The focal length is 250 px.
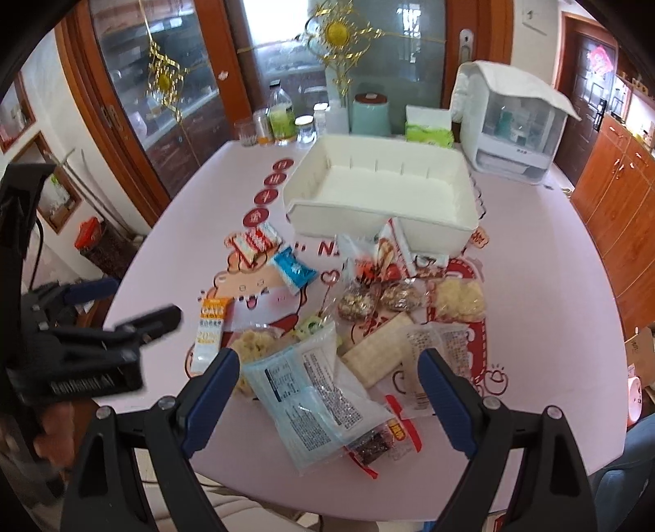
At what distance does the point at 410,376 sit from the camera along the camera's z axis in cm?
26.5

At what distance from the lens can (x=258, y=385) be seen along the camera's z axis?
26.5cm

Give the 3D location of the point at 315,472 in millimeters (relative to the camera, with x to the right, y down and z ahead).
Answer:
(-15, 229, 237)

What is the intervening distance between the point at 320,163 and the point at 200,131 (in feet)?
5.123

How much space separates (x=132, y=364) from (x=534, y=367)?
445 mm

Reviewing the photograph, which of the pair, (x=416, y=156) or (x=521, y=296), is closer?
(x=521, y=296)

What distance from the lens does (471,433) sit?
61 millimetres

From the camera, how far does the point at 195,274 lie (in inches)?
16.43

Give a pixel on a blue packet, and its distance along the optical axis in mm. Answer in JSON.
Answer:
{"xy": [293, 270], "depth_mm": 371}

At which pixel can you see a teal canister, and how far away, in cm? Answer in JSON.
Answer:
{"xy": [371, 113], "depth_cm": 52.1}

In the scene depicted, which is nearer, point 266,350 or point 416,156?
point 266,350

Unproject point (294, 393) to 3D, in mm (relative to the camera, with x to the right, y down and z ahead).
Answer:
(-36, 120, 250)

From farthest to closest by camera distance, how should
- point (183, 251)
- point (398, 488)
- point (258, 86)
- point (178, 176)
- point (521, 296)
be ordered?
point (178, 176) → point (258, 86) → point (183, 251) → point (521, 296) → point (398, 488)

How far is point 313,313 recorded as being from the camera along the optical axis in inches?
13.86

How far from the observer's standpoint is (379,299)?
328 millimetres

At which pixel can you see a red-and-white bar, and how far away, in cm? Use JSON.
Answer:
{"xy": [254, 242], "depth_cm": 41.9}

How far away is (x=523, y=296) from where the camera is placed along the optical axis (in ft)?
1.069

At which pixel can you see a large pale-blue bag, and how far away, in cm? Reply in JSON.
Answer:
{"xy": [311, 389], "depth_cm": 25.3}

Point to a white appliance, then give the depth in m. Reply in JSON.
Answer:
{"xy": [512, 123], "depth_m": 0.376}

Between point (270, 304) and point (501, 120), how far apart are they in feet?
2.076

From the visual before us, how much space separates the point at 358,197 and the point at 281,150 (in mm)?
319

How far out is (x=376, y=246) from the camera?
34.4cm

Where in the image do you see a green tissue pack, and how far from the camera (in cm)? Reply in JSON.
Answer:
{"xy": [428, 129], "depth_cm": 52.0}
